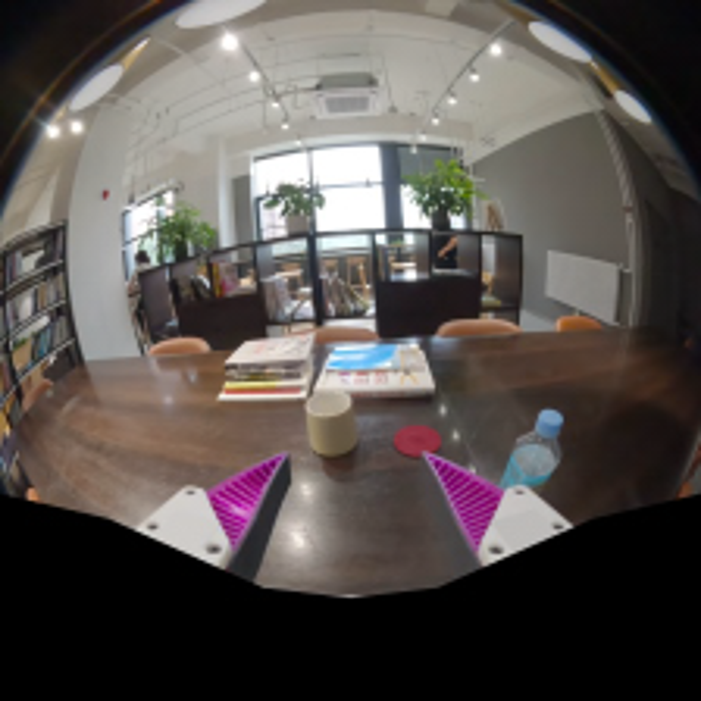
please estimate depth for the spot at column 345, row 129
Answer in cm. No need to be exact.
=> Maybe 437cm.
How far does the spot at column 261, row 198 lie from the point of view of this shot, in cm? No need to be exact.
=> 542cm from the camera.
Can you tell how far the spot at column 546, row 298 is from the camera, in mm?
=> The depth is 3388mm.
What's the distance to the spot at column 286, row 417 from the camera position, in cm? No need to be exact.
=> 58cm or so.
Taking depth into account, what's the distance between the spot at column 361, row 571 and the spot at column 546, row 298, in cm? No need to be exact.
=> Just about 447cm.
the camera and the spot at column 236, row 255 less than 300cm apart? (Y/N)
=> N.
